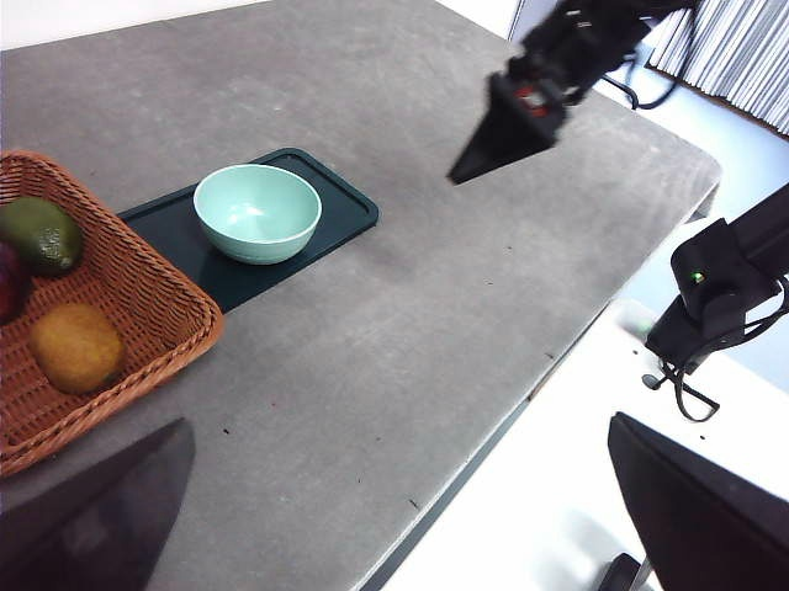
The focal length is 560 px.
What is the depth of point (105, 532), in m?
0.092
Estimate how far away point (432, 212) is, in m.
0.694
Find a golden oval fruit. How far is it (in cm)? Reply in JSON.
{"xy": [78, 349], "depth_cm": 40.8}
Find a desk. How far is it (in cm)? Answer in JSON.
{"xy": [407, 334], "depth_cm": 55.2}
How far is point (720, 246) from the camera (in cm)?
51.6
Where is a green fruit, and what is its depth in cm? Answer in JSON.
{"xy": [40, 235], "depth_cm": 46.4}
